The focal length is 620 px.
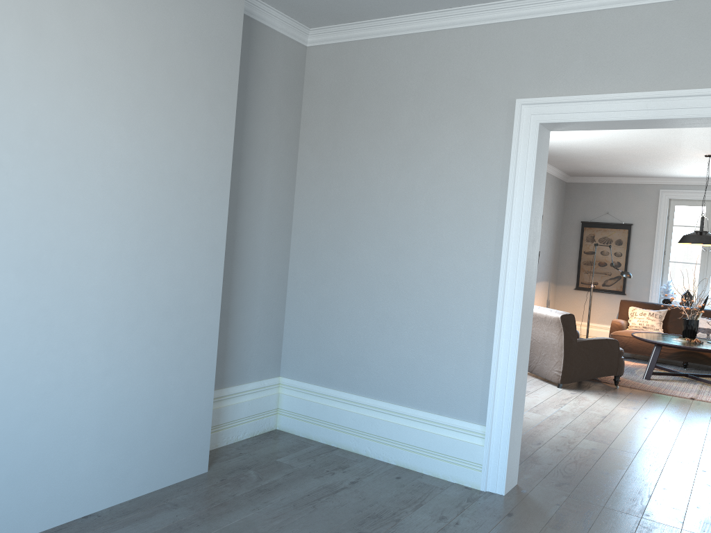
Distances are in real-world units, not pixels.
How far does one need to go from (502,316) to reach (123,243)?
202 cm

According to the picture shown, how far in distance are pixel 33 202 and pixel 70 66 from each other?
58 centimetres

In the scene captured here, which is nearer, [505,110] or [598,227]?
[505,110]

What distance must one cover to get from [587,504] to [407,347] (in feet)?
4.32

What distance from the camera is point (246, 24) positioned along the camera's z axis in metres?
3.74

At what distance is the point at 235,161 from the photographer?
148 inches

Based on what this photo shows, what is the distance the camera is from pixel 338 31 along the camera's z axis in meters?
4.05

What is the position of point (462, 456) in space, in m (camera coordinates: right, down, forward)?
(0.61, 1.11, 3.53)

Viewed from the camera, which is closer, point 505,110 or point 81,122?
point 81,122

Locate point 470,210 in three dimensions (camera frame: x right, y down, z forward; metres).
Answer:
(0.67, -0.30, 3.58)

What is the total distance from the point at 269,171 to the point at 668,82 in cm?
235

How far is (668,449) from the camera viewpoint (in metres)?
4.57

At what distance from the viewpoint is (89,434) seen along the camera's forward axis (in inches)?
109

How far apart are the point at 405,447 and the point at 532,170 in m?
1.80

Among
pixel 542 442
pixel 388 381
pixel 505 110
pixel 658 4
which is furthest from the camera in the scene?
pixel 542 442

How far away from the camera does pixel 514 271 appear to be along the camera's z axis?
3.41m

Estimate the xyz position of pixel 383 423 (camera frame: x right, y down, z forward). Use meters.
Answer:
(0.17, 1.00, 3.81)

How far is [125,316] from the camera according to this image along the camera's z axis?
9.39ft

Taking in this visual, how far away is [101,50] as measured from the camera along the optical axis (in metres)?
2.64

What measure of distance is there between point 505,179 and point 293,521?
212 centimetres

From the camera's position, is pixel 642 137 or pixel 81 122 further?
pixel 642 137

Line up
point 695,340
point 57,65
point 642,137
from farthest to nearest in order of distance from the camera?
point 695,340 → point 642,137 → point 57,65

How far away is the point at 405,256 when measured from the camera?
380 cm
